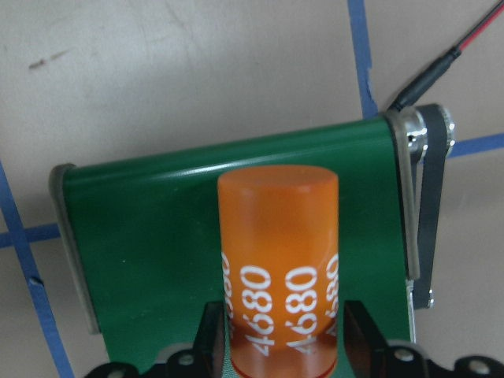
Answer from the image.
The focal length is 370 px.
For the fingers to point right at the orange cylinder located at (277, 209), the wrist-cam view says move up.
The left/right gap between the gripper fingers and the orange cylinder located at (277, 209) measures 5 millimetres left.
